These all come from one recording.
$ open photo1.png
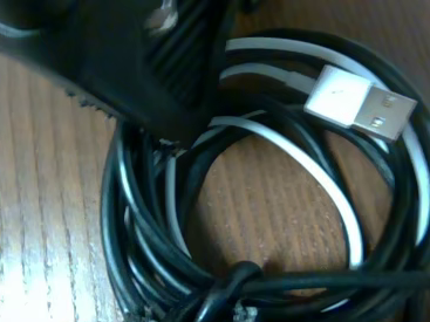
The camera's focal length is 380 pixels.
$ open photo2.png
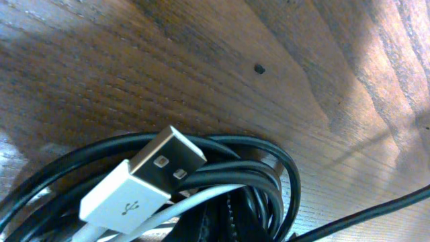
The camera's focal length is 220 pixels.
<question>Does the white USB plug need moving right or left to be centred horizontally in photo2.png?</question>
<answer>Right</answer>
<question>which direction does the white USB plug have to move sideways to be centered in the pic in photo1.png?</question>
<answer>Left</answer>
